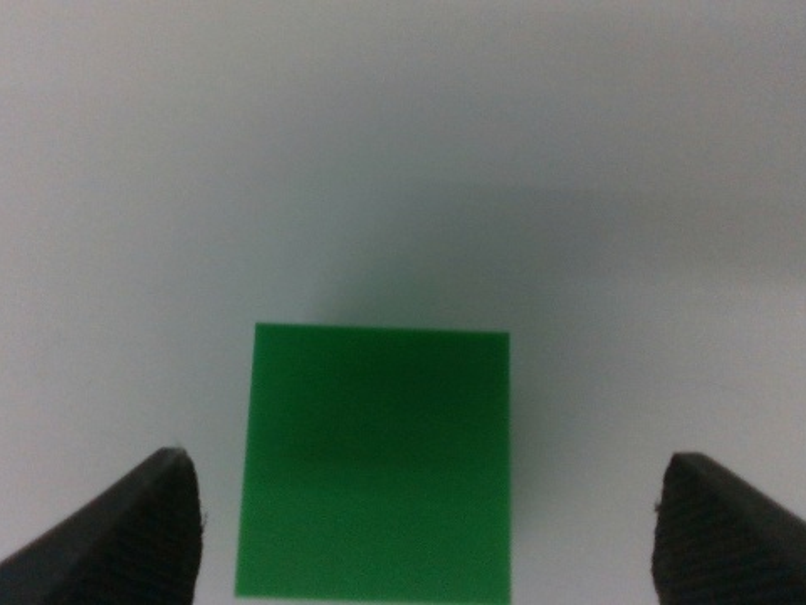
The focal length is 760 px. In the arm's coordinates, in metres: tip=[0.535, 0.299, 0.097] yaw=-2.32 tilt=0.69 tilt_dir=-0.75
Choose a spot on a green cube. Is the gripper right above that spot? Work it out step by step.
Green cube: pixel (378, 457)
Spot straight below the gripper: (417, 520)
Offset right in the image ~ -0.007 m
Offset up in the image ~ 0.011 m
Image right, in the arm's axes = (cos(yaw), sin(yaw)) = (cos(-2.32), sin(-2.32)) = (-0.681, -0.732)
Image up, in the arm's axes = (-sin(yaw), cos(yaw)) = (0.732, -0.681)
Move = offset right * image right + offset up * image up = -0.007 * (-0.681, -0.732) + 0.011 * (0.732, -0.681) = (0.013, -0.002) m
New position = tip + move = (0.535, 0.299) + (0.013, -0.002) = (0.548, 0.297) m
Distance to move = sqrt(0.013**2 + (-0.002)**2) = 0.013 m
Lined up (within 0.02 m)? 0.013 < 0.02, so yes
